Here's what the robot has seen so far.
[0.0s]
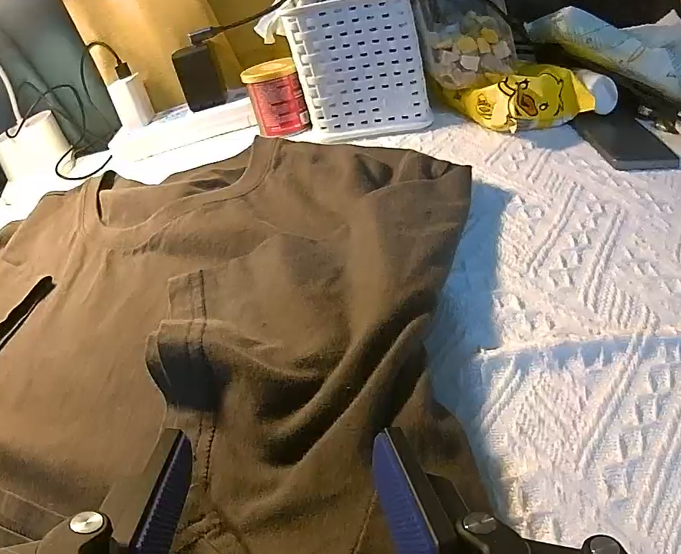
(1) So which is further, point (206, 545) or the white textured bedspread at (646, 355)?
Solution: white textured bedspread at (646, 355)
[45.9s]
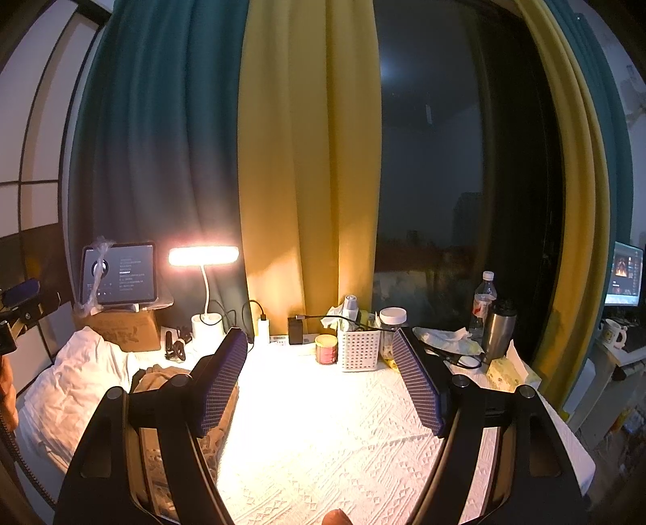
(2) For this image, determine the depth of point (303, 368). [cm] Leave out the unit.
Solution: 57.7
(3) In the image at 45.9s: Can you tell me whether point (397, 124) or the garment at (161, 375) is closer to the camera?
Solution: garment at (161, 375)
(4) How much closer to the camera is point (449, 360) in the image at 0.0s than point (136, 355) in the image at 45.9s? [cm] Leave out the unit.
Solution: 33.0
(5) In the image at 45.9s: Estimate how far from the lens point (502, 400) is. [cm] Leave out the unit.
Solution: 6.1
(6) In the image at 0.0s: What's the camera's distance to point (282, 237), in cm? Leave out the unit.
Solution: 23.5
